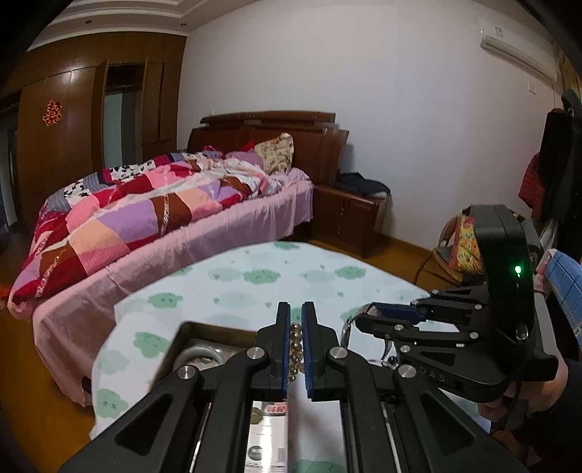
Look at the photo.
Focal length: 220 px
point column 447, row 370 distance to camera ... 0.3 feet
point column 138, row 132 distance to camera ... 7.3 feet
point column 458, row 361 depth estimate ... 0.3 feet
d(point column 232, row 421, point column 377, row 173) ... 6.4 feet
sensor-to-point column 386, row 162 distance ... 5.4 feet
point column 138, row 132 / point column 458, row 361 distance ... 11.6 feet
